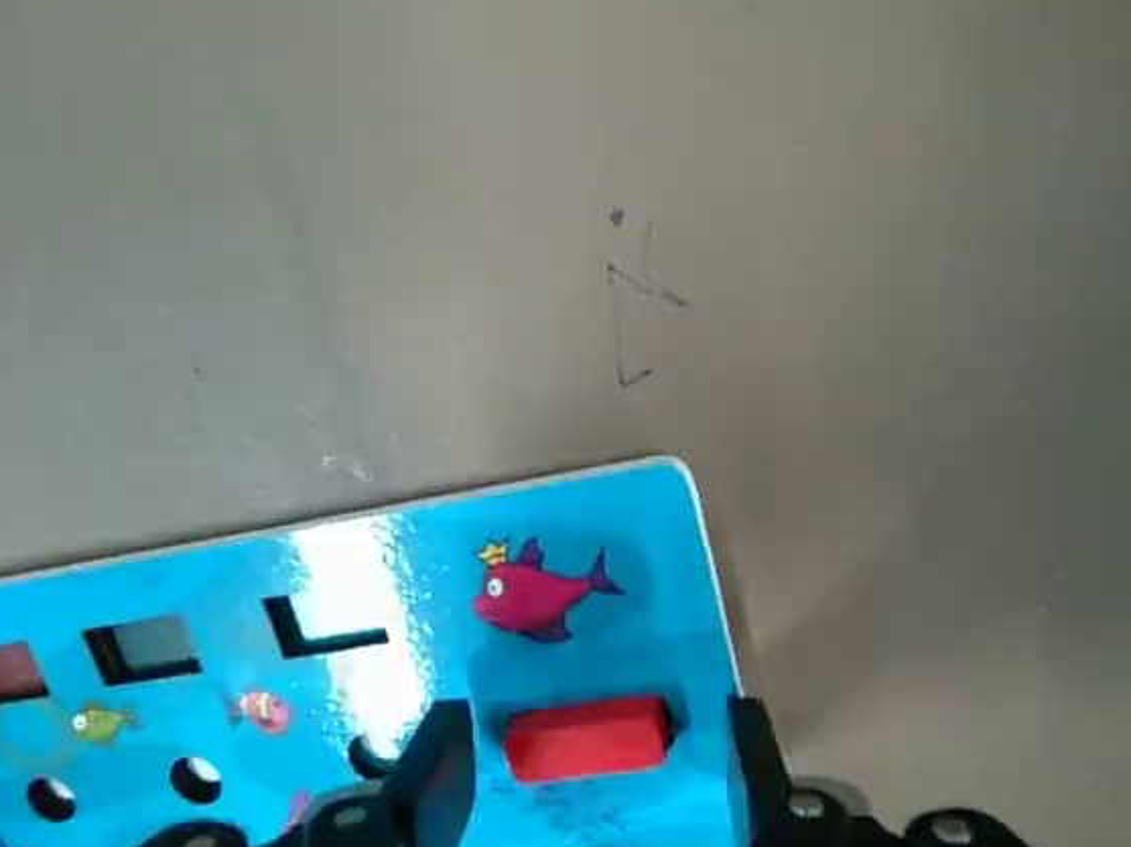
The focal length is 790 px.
Camera directions only: what left/right, up/down and forward/back move takes the board located at column 236, row 661 to the small red rectangular block located at column 612, row 734?
a) 81 mm left, 11 mm down, 13 mm back b) 81 mm right, 11 mm down, 13 mm back
b)
Is the small red rectangular block located at column 612, row 734 more than 30 mm in width?
a) Yes b) No
b)
